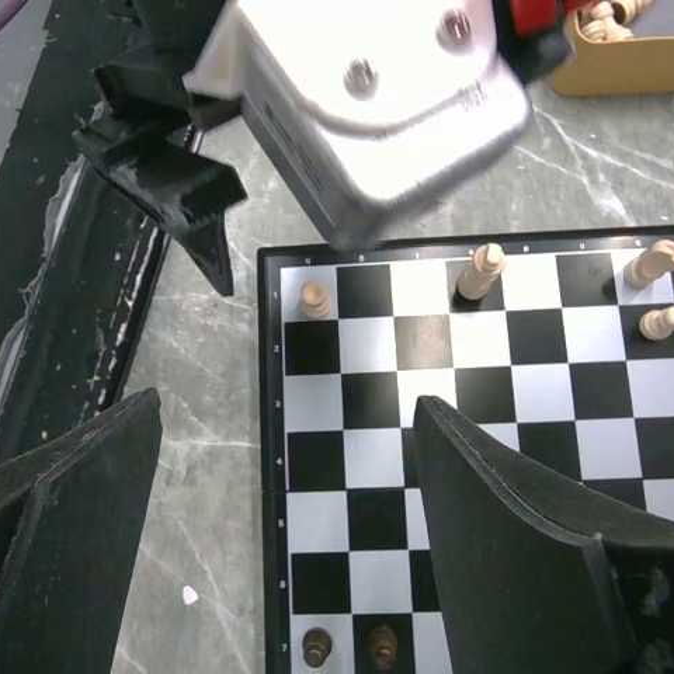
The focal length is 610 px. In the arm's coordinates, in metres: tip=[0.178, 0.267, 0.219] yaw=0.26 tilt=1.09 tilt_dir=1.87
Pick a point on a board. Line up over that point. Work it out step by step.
Board: at (641, 414)
Where the gripper would land: (323, 444)
Offset right in the image ≈ 0.173 m
Offset up in the image ≈ 0.016 m
Image right, in the arm's axes = (cos(yaw), sin(yaw)) = (cos(0.26), sin(0.26)) = (0.966, 0.257)
Image up, in the arm's axes = (-sin(yaw), cos(yaw)) = (-0.257, 0.966)
Move = offset right × image right + offset up × image up = 0.173 × (0.966, 0.257) + 0.016 × (-0.257, 0.966) = (0.163, 0.060) m
New position = tip + move = (0.178, 0.267) + (0.163, 0.060) = (0.341, 0.327) m
Length of the move = √(0.163² + 0.060²) = 0.174 m
Lined up before moving (within 0.02 m)? 0.174 ≥ 0.02, so no
